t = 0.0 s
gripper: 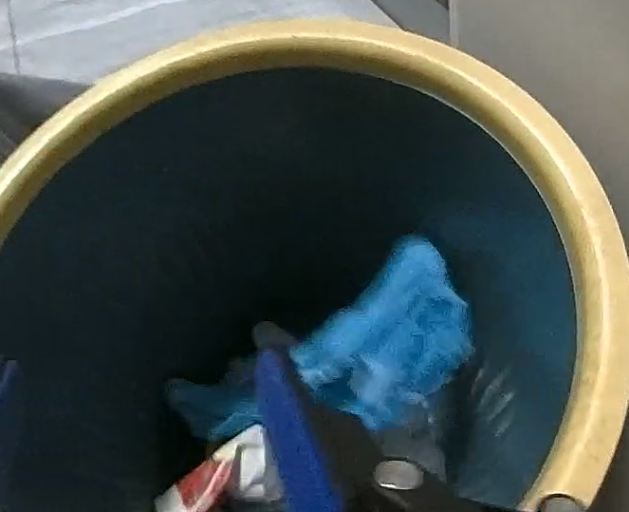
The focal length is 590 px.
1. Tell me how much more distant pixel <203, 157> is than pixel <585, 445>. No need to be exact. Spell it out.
Fourteen centimetres.
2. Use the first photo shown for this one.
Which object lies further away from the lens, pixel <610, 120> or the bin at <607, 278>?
Pixel <610, 120>.
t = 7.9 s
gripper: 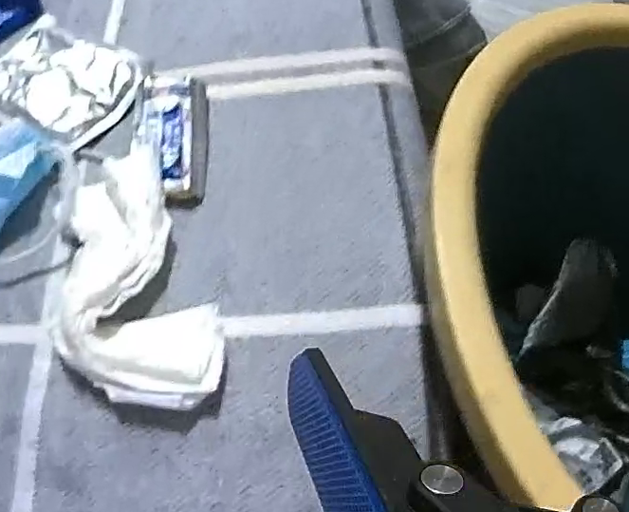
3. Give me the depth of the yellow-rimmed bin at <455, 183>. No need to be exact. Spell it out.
Nineteen centimetres.
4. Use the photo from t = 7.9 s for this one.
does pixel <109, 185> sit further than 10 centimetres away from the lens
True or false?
True.
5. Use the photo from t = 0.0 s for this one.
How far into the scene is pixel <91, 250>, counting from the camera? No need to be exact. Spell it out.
Twenty-seven centimetres.
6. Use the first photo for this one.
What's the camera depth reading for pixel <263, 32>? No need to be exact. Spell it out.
Twenty-five centimetres.
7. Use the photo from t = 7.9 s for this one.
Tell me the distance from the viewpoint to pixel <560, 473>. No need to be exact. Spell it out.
Fourteen centimetres.
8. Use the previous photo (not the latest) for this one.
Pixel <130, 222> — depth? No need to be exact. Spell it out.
Twenty-eight centimetres.
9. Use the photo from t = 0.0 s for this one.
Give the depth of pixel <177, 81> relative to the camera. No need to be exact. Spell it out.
Twenty-five centimetres.
